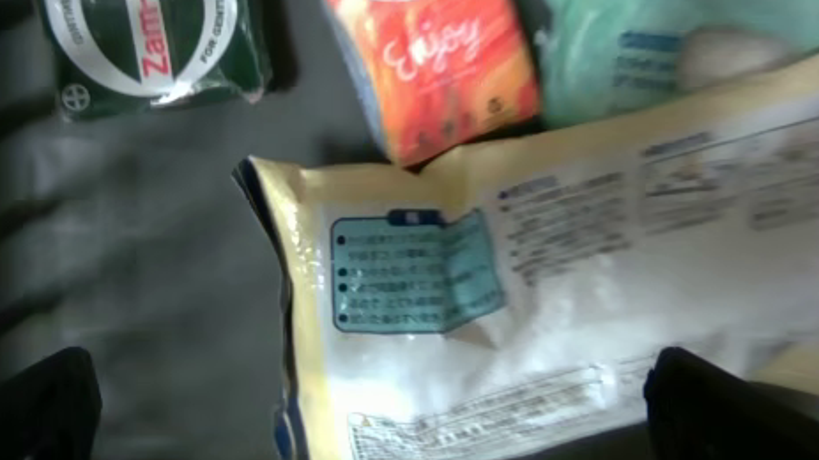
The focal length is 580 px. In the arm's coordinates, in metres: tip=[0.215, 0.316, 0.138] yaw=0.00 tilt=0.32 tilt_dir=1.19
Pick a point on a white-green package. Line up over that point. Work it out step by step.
White-green package: pixel (628, 2)
Where the gripper would land: (334, 256)
Error right in the picture ~ 0.091 m
Error up in the picture ~ 0.075 m
Picture right, in the arm's axes = (cos(yaw), sin(yaw)) = (cos(0.00), sin(0.00)) = (1.000, 0.000)
Picture up, in the arm's axes = (-sin(yaw), cos(yaw)) = (0.000, 1.000)
Move = error right * picture right + error up * picture up = 0.091 * (1.000, 0.000) + 0.075 * (0.000, 1.000) = (0.091, 0.075) m
Target = tip + move = (0.215, 0.316) + (0.091, 0.075) = (0.306, 0.391) m
Distance to move = sqrt(0.091**2 + 0.075**2) = 0.118 m
Lined up already (within 0.02 m)? 0.118 >= 0.02, so no
